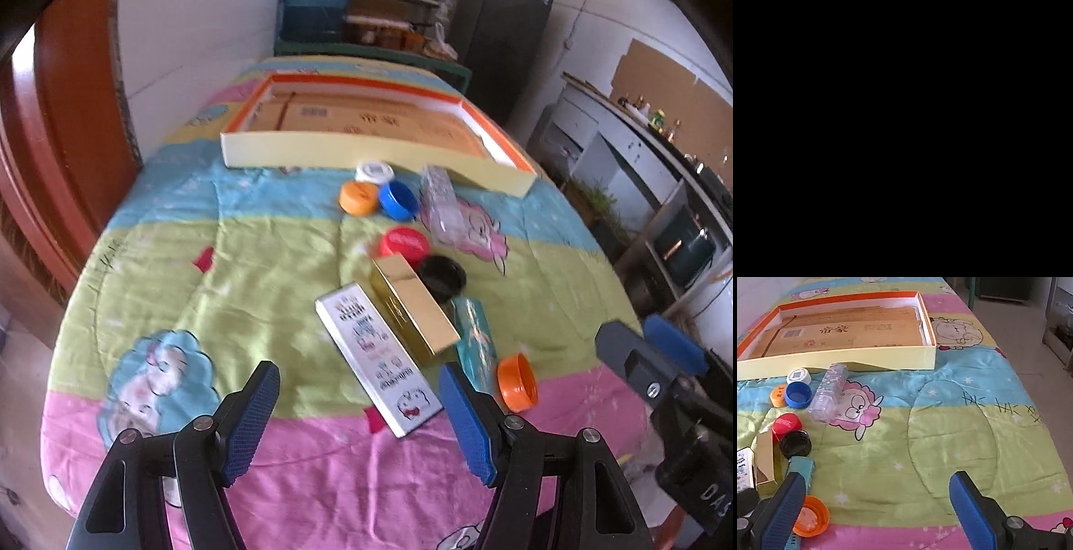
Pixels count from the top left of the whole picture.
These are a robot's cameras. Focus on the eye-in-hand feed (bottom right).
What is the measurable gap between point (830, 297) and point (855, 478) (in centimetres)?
38.6

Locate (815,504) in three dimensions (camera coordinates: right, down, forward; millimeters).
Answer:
(-63, 66, 154)

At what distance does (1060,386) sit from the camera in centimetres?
109.4

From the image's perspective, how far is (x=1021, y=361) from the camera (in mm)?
1250

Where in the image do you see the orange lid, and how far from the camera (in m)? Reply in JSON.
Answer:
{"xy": [811, 515], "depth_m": 0.149}

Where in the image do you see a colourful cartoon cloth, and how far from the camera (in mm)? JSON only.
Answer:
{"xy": [958, 420], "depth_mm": 230}

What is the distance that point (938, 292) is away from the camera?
1.719 ft

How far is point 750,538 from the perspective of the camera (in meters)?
0.060

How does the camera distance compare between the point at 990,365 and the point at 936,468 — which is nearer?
the point at 936,468

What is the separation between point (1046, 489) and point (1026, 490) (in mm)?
21

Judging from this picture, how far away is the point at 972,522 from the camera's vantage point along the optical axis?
8.7 cm

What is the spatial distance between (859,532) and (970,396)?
0.181 metres

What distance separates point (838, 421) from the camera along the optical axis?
0.754 feet

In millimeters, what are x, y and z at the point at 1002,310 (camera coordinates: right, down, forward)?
(888, -900, 1831)

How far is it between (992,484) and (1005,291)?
7.625ft

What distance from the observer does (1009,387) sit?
0.267 m

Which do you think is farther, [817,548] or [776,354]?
[776,354]

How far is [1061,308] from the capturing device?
3.906ft

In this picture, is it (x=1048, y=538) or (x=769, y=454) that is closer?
(x=1048, y=538)
